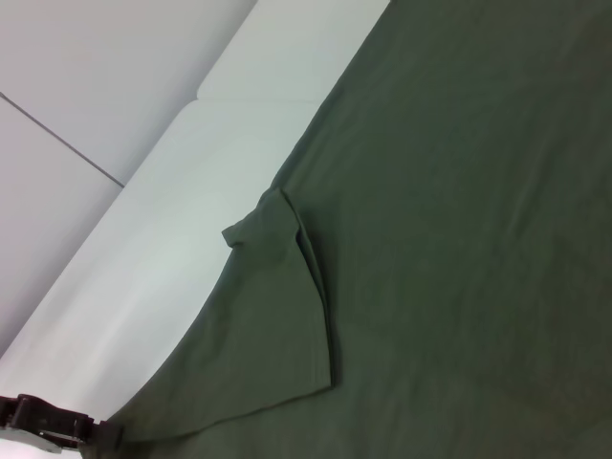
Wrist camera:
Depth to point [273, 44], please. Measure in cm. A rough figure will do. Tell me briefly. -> Relative to the camera, point [273, 44] sits at a depth of 75 cm.
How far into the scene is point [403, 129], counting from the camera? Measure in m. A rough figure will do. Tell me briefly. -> Along the camera's viewing axis, point [403, 129] is 0.49 m out.
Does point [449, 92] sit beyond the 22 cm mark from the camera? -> yes
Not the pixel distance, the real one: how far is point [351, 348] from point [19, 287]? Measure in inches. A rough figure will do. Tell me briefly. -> Taking depth into account, point [351, 348] and point [19, 287] are 22 in apart.
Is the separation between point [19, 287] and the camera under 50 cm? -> no
